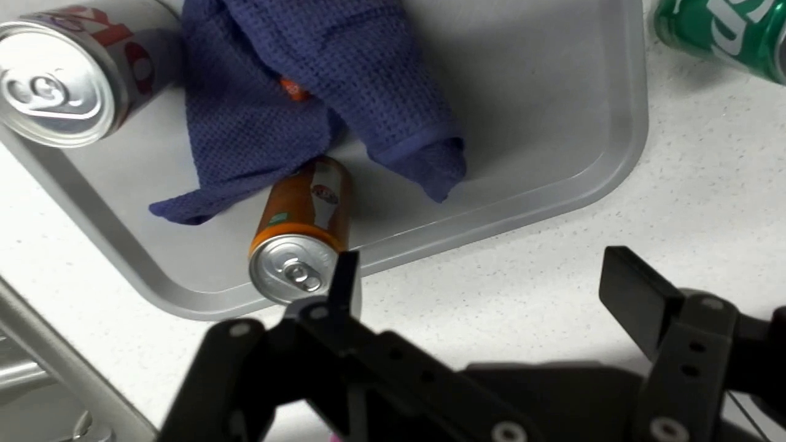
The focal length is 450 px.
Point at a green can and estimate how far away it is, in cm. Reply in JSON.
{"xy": [724, 29], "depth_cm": 23.1}
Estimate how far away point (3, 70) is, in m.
0.188
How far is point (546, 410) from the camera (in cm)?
8.2
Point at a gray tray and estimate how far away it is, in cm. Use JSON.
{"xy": [536, 60], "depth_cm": 30.2}
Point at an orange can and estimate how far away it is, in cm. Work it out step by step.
Pixel: (301, 238)
Edge pixels: (263, 215), (347, 246)
Size in the image = sqrt((347 - 263)^2 + (246 - 215)^2) = 90 px
Actual size: about 5.4 cm
Depth = focal length * actual size / size in the image = 450 * 5.4 / 90 = 27.0 cm
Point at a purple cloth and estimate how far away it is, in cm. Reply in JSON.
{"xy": [339, 45], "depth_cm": 22.3}
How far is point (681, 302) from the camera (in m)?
0.118
